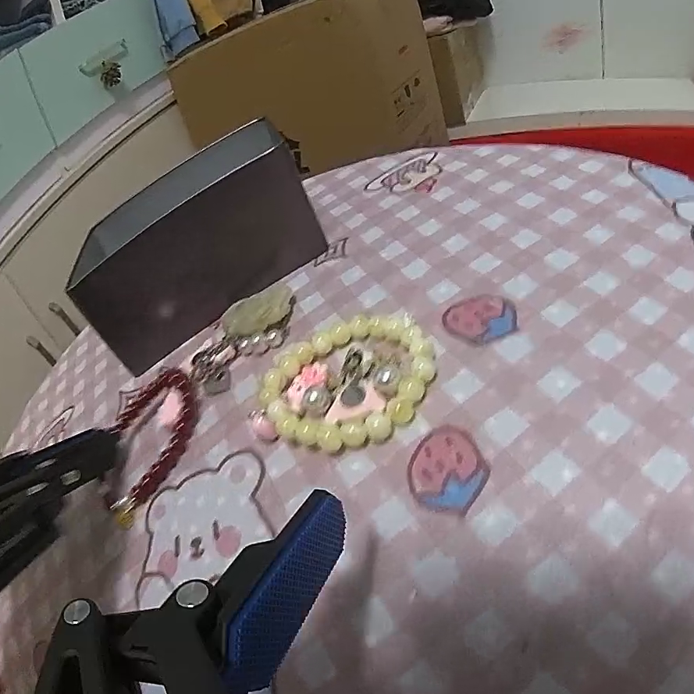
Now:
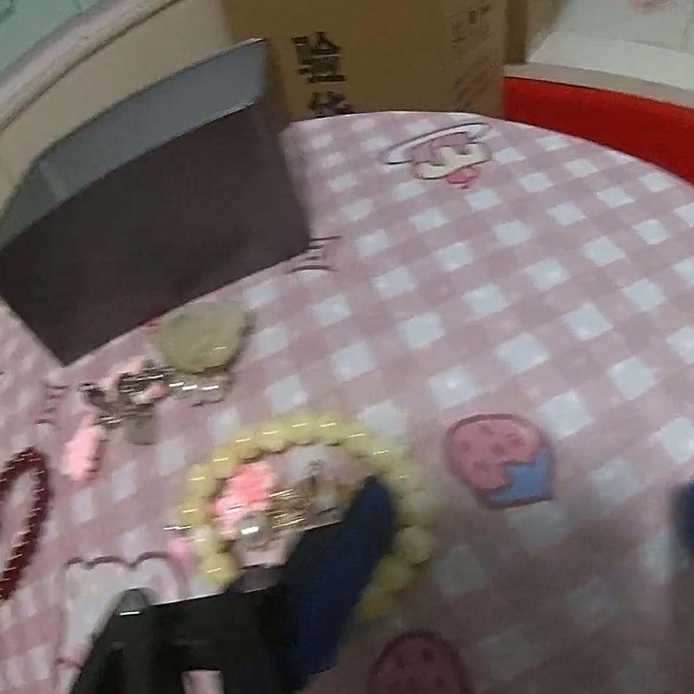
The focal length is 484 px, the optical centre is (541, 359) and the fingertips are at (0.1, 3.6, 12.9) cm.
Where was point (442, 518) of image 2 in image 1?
[445, 358]
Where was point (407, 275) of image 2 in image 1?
[400, 245]
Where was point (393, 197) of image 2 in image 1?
[379, 208]
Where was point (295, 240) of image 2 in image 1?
[318, 241]
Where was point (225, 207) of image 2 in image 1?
[265, 224]
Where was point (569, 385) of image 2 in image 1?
[518, 270]
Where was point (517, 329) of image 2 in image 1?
[480, 252]
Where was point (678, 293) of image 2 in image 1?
[586, 210]
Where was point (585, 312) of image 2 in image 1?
[523, 234]
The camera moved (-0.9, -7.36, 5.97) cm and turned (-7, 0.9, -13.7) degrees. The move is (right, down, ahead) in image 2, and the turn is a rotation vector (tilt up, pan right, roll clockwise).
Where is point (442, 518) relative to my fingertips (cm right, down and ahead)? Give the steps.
In image 1: (445, 358)
Lens distortion: small
Without the rotation = (445, 358) rotated by (7, -0.9, 13.7) degrees = (446, 275)
Shift in y = 275 − 518 = -243 px
Pixels from centre = 275 − 359 = -84 px
Depth = (focal length × move down − pixels from centre × move ahead) / shift = (484 × (-7.36) − (-84) × 5.97) / (-243) = (-3562.24 − (-501.48)) / (-243) = -3060.76 / (-243) = 12.6 cm
Right of the camera ≈ -2.7 cm
Down from the camera ≈ 4.4 cm
Offset = (right, down, depth) − fingertips = (-2.7, 4.4, 12.6) − (0.1, 3.6, 12.9) = (-2.8, 0.8, -0.3) cm
Would the fingertips close on that exact spot? maybe
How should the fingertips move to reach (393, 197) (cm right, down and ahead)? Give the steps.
In image 1: (379, 208)
Lens distortion: too large to triangulate
Estimated depth ≈ 19.2 cm
Right of the camera ≈ -6.3 cm
Down from the camera ≈ -6.9 cm
Offset = (right, down, depth) − fingertips = (-6.3, -6.9, 19.2) − (0.1, 3.6, 12.9) = (-6.4, -10.5, 6.3) cm
Would the fingertips close on that exact spot? no
